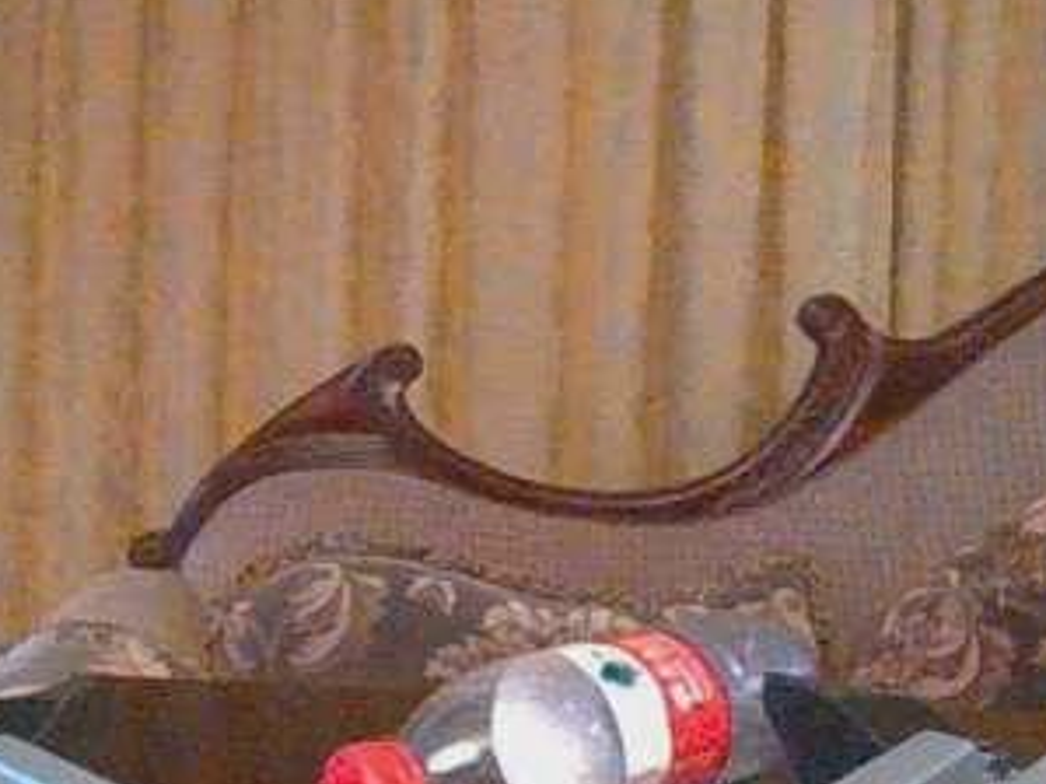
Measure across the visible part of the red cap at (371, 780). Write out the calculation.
Real size ~ 3.2 cm
Edge pixels: (323, 780), (425, 780)
Apparent size = 425 - 323 = 102 px
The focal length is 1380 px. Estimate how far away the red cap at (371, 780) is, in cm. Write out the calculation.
Depth = focal length * real size / apparent size = 1380 * 3.2 / 102 = 43.3 cm
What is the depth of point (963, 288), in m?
2.274
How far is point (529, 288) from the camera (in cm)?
229.6
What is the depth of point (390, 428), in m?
1.796
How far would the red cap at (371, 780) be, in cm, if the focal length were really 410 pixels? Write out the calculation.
Depth = focal length * real size / apparent size = 410 * 3.2 / 102 = 12.9 cm
